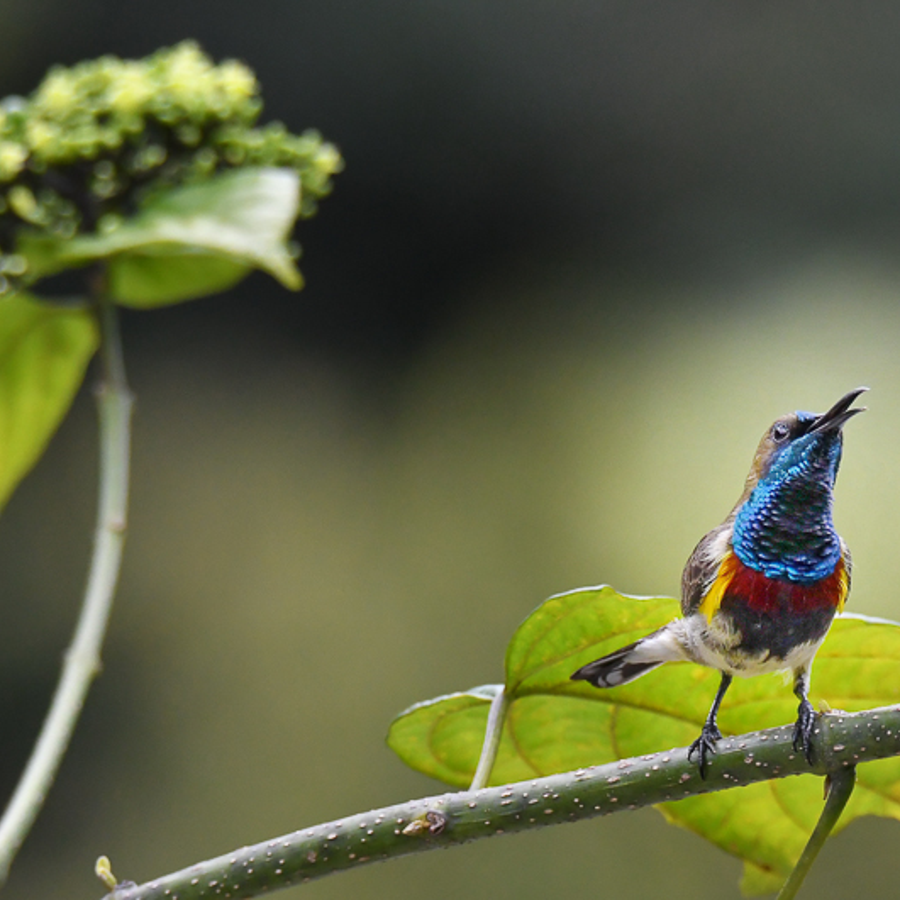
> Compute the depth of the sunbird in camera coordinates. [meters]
0.331 meters
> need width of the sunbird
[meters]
0.032 meters
